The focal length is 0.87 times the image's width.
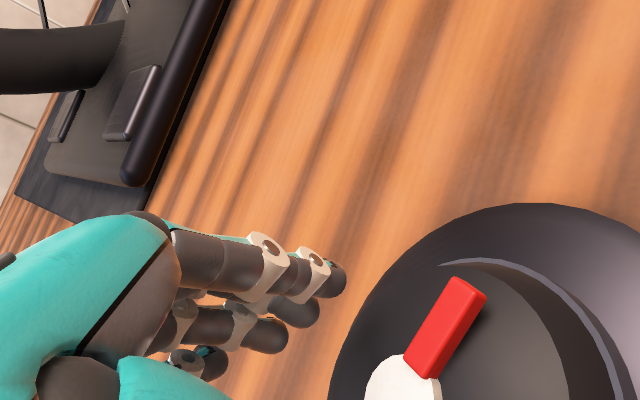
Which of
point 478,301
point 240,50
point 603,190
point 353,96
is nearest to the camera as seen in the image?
point 478,301

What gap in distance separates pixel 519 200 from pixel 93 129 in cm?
41.8

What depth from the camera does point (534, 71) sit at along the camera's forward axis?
0.593ft

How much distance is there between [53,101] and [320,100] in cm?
76.1

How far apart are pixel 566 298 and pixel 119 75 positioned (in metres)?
0.454

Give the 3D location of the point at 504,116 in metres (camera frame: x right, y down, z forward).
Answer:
(0.060, -0.027, 0.183)

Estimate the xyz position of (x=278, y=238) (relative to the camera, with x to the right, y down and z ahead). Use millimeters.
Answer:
(-19, 18, 257)

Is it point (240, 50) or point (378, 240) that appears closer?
point (378, 240)

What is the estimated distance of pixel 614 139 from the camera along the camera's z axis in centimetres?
15.1

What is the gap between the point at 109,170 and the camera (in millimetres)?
408

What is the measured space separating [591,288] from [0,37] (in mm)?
524

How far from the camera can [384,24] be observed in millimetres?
257

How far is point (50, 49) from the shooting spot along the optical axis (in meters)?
0.512

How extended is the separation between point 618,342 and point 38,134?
928mm

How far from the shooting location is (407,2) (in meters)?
0.250

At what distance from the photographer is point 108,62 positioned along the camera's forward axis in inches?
21.39

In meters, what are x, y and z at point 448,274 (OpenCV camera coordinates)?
(0.031, 0.018, 0.137)

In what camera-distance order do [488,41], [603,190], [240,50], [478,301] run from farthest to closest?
[240,50] > [488,41] > [603,190] > [478,301]

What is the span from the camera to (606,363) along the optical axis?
0.374 feet

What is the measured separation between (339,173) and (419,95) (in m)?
0.047

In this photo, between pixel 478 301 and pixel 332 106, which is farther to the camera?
pixel 332 106

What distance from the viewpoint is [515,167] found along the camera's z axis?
172 mm
